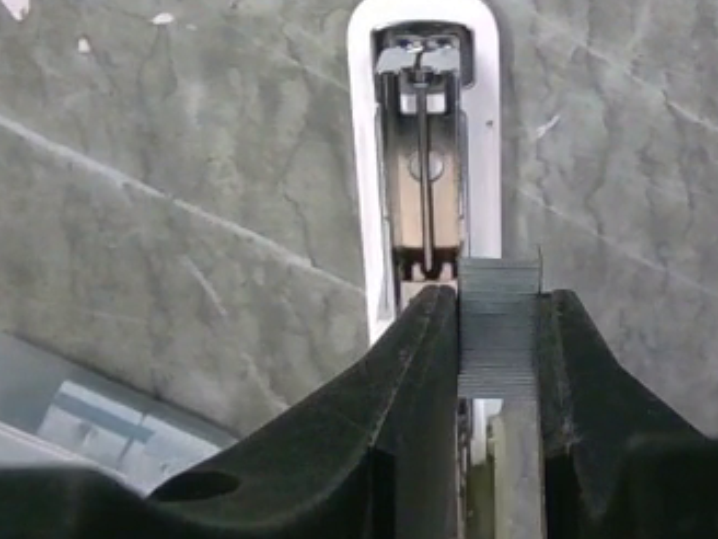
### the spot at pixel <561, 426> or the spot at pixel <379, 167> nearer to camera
spot at pixel <561, 426>

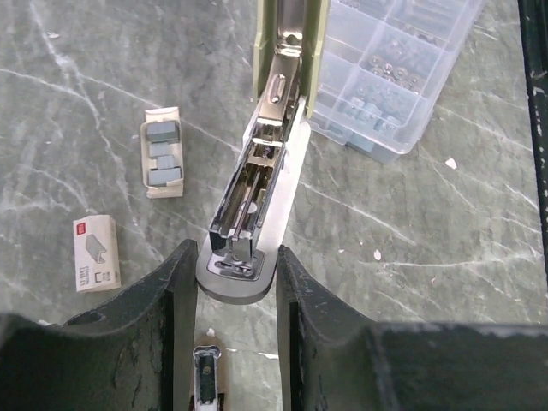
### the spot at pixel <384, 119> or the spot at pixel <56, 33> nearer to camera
spot at pixel <384, 119>

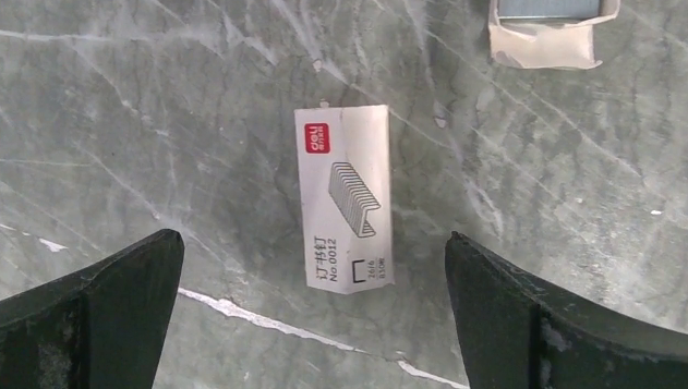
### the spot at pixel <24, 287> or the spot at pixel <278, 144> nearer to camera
spot at pixel <278, 144>

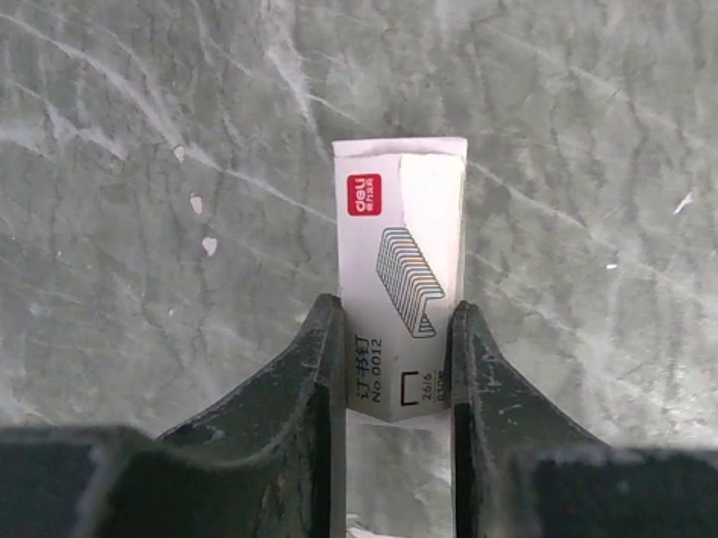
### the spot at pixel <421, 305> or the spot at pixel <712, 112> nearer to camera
spot at pixel <421, 305>

